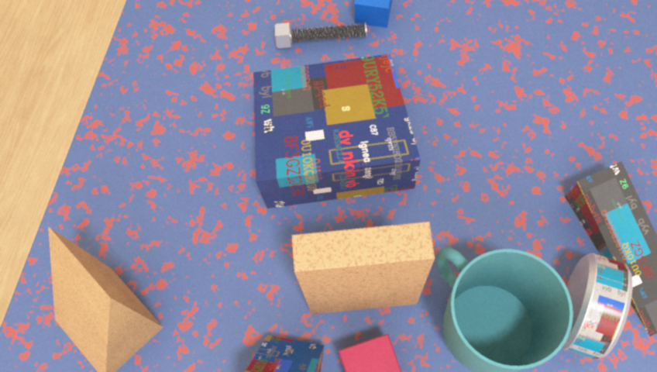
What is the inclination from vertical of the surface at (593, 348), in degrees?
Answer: Around 23 degrees
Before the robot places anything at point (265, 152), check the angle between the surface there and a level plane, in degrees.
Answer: Around 26 degrees
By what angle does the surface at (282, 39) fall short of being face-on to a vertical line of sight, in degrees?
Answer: Around 58 degrees
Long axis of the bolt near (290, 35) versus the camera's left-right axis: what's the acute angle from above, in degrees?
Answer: Around 3 degrees
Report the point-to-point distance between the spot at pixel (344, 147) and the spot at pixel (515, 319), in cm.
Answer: Around 21.9 centimetres
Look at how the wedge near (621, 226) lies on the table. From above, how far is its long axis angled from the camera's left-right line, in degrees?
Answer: Around 66 degrees
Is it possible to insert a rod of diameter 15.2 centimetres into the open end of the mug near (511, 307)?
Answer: No
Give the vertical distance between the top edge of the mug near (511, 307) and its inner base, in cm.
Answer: Around 10.2 centimetres
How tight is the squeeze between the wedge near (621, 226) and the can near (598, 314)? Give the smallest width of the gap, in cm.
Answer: Around 1.2 centimetres
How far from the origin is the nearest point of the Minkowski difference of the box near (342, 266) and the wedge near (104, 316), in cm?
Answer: Around 13.9 centimetres
